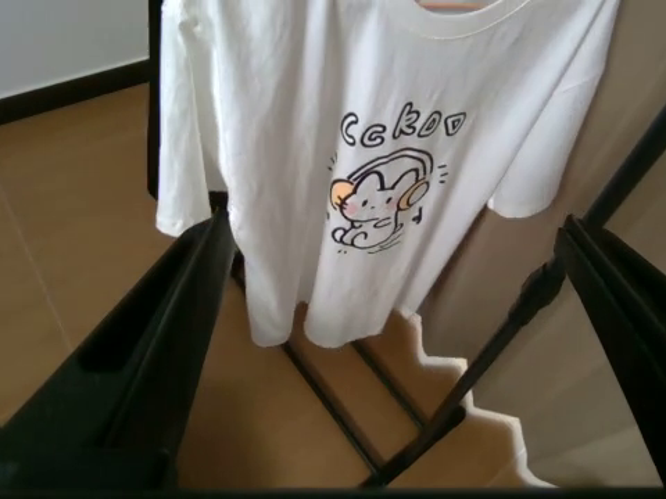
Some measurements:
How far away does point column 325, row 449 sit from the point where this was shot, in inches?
~41.2 inches
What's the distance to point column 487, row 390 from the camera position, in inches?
~40.8 inches
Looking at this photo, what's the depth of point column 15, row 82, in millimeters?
~1522 millimeters
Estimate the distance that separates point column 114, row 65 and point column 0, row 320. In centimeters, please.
~93.2 centimeters
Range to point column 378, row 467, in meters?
~1.014 meters
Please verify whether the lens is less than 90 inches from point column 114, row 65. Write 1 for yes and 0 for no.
1
